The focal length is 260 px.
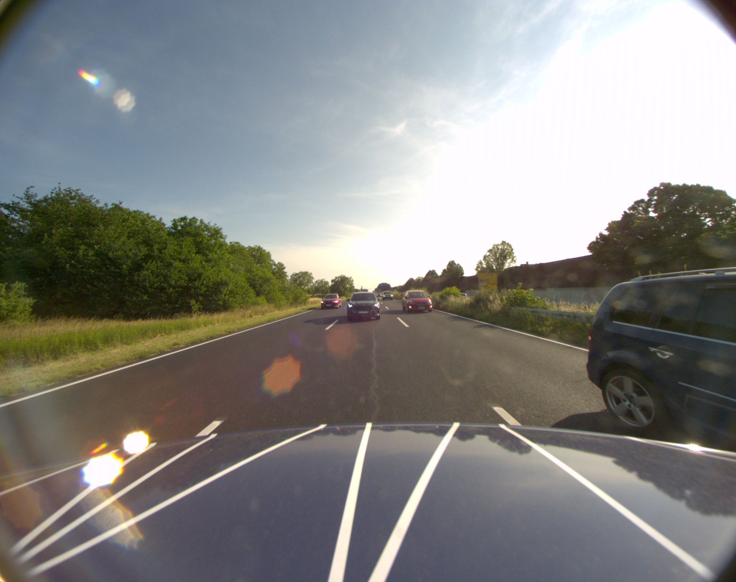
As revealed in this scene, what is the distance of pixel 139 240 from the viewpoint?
2532 centimetres

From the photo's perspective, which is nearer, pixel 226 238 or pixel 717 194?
pixel 717 194

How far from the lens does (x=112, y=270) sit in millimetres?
21600

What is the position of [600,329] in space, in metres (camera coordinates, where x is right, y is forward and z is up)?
(2.91, 3.25, -0.45)

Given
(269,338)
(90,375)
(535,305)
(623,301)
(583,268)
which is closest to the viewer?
(623,301)

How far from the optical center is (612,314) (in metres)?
3.32

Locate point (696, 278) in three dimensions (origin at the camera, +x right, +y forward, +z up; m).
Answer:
(27.87, 21.99, 1.35)

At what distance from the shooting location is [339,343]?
8.58 m

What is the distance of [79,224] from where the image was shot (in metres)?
23.5

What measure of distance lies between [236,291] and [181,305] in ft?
14.6

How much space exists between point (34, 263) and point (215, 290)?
1376 centimetres

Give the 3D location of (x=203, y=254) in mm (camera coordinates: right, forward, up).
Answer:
(-18564, 28832, 4361)

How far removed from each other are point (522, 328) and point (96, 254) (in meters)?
31.8

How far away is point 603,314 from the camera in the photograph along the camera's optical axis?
3.32m

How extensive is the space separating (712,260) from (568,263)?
1687 cm

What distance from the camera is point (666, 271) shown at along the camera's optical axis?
22181mm

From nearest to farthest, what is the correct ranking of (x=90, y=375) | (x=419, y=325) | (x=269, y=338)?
(x=90, y=375) → (x=269, y=338) → (x=419, y=325)

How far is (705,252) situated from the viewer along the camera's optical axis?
21.5 m

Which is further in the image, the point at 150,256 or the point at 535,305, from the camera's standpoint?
the point at 150,256

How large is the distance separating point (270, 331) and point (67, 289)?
27087mm

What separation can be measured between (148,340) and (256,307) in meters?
12.6

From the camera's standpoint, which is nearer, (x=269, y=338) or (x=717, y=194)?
(x=269, y=338)

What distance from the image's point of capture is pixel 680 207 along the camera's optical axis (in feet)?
65.8
